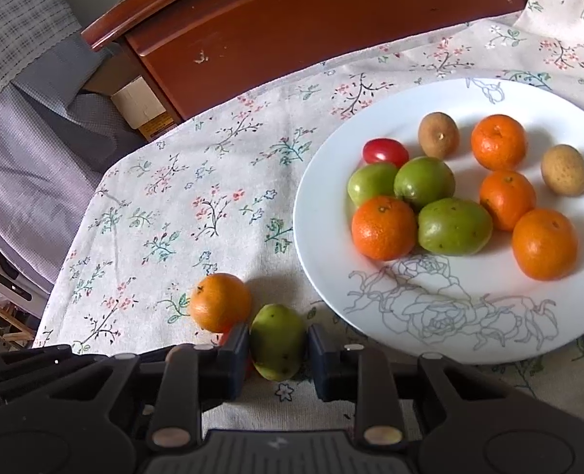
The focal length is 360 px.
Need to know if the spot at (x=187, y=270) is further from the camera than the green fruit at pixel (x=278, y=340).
yes

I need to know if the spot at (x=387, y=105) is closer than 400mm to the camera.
yes

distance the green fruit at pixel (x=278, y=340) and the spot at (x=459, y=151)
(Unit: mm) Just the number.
157

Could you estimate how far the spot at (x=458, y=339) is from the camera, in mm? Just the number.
129

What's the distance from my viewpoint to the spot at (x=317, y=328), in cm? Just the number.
13.1

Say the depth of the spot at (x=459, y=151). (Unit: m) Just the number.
0.200

